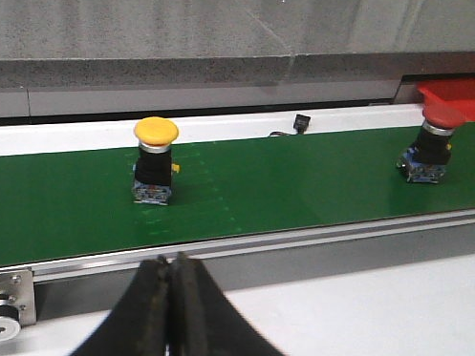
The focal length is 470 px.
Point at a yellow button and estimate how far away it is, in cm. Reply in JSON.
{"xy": [153, 131], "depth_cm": 39.8}
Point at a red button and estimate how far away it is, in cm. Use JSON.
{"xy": [442, 116], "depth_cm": 45.0}
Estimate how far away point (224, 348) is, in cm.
7.6
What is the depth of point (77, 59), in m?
0.603
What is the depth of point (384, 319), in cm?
43.3
